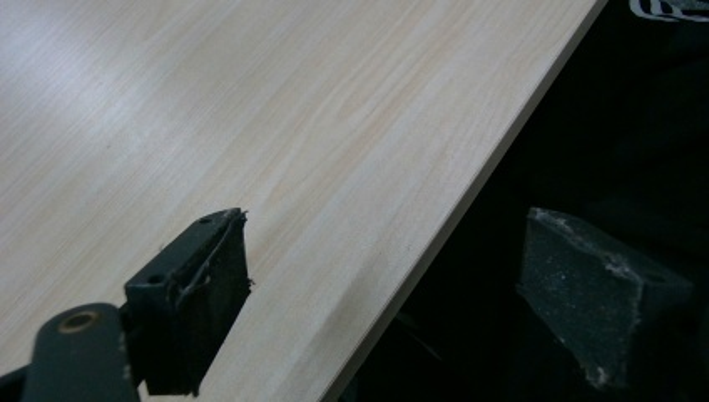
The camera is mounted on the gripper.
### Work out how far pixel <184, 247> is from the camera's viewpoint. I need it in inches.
About 3.0 in from the camera.

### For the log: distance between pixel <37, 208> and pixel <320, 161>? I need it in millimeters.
Just about 167 mm.

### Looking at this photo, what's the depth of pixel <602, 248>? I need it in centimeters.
Depth: 7.0 cm.

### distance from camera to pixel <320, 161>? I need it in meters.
That's 0.154 m.

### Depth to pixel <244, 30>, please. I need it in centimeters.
Roughly 21.2 cm from the viewpoint.

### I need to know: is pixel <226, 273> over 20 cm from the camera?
Nope.

